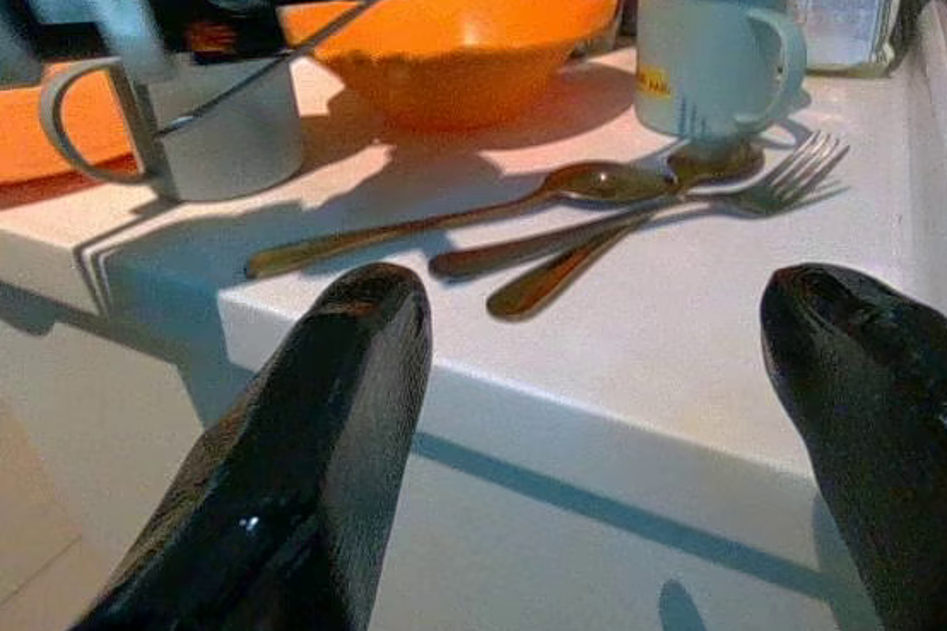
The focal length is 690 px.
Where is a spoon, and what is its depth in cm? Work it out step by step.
Location: (594, 182)
Endpoints: (254, 253), (653, 173)
Apparent span = sqrt((653 - 254)^2 + (253 - 173)^2) = 407 px
Real span ≈ 17.7 cm
Depth = focal length * real span / apparent span = 690 * 17.7 / 407 = 30.0 cm
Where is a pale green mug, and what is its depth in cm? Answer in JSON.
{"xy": [720, 43], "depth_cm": 34.3}
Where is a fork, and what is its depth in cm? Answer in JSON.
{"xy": [788, 188], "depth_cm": 31.0}
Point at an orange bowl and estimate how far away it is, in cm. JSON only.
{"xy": [438, 57], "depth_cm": 32.0}
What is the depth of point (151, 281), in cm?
26.8
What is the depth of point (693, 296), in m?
0.243
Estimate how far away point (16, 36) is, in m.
0.178
